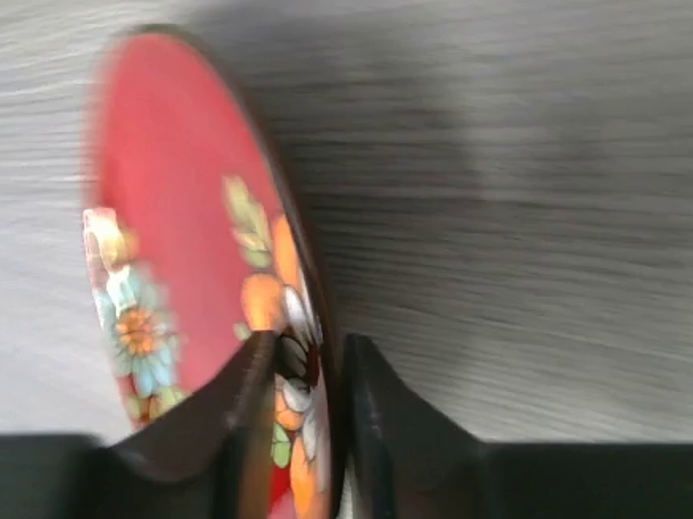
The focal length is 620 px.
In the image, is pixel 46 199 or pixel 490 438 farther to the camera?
pixel 46 199

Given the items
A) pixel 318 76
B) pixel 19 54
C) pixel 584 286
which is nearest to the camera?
pixel 584 286

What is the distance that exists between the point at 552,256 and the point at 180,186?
0.099 meters

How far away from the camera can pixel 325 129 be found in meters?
0.161

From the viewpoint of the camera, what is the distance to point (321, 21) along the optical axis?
15.2 centimetres

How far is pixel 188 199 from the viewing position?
6.77 inches

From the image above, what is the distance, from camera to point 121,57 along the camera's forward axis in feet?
0.554

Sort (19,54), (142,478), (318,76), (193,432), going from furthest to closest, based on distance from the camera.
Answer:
1. (19,54)
2. (318,76)
3. (193,432)
4. (142,478)

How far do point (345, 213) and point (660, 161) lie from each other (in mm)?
75

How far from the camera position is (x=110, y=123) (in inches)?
7.19

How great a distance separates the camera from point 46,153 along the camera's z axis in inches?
9.30

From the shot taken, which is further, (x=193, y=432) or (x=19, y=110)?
(x=19, y=110)

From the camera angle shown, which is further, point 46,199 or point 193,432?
point 46,199

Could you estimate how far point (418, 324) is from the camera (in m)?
0.162

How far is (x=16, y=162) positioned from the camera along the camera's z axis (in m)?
0.251

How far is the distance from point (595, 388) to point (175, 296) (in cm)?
12.1

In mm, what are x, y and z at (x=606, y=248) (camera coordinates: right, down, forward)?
(54, -2, 130)

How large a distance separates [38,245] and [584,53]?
22.8 cm

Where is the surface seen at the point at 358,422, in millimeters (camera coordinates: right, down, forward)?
(2, 24, 89)

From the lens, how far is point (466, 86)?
13.7 centimetres

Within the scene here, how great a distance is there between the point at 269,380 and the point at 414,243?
0.062m

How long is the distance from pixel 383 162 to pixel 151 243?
0.080 metres

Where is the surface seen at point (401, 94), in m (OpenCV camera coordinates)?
(0.013, -0.038, 0.146)
